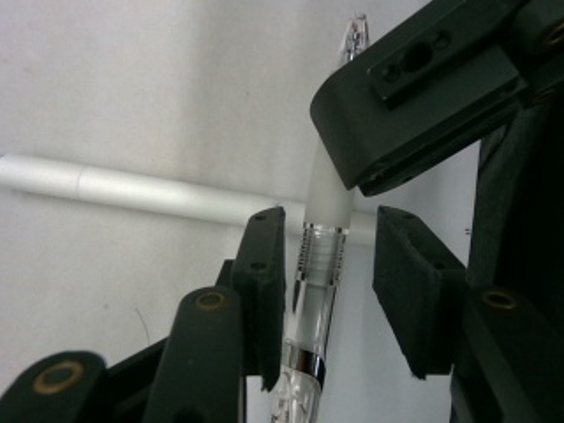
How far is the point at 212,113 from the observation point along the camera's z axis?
0.504 feet

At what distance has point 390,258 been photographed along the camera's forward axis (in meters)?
0.09

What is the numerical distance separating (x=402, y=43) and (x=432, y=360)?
2.48 inches

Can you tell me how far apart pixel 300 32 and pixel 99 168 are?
9.7 centimetres

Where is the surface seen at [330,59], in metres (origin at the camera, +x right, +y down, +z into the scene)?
(0.021, -0.065, 0.162)

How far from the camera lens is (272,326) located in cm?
7.3

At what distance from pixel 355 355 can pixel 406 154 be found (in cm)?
10.3

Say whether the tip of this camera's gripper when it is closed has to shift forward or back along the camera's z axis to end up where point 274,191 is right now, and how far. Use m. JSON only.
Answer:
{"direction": "forward", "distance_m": 0.042}

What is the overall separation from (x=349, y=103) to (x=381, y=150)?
0.042ft

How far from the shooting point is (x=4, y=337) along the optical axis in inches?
5.45

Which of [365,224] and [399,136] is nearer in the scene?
[399,136]

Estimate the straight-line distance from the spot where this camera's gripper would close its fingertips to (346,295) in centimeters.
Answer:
5.2

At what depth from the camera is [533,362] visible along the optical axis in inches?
2.07

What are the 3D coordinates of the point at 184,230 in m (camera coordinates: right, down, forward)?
(-0.037, 0.007, 0.149)

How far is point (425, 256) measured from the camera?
0.08 metres

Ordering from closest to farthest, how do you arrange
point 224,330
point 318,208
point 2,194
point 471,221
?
point 224,330 → point 318,208 → point 2,194 → point 471,221

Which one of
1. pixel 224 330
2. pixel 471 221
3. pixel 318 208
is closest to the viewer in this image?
pixel 224 330

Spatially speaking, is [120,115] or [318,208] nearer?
[318,208]

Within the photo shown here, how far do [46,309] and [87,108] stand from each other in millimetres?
75

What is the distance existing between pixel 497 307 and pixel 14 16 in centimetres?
18.3

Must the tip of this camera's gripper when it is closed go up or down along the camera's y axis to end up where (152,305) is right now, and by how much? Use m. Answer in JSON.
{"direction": "down", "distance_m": 0.028}

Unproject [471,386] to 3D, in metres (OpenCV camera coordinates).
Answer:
(0.033, 0.031, 0.066)

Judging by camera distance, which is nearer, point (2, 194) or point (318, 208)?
point (318, 208)

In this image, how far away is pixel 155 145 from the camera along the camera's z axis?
150 mm

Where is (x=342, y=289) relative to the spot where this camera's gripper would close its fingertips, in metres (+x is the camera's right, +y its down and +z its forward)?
(0.010, 0.024, 0.043)

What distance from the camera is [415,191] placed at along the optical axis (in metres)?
0.16

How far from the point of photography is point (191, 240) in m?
0.15
